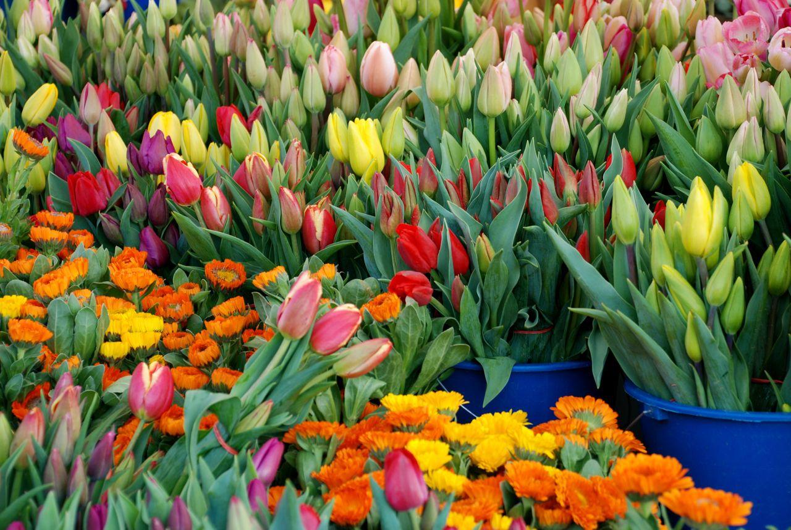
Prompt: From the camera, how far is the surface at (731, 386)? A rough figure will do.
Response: around 127 centimeters

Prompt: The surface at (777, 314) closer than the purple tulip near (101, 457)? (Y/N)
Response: N

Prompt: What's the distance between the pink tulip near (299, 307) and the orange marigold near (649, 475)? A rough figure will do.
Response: around 31 centimeters

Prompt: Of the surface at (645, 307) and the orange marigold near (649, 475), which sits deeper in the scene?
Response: the surface at (645, 307)

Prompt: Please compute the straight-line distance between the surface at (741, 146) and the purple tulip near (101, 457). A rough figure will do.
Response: around 78 centimeters

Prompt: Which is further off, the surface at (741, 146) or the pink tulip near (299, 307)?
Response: the surface at (741, 146)

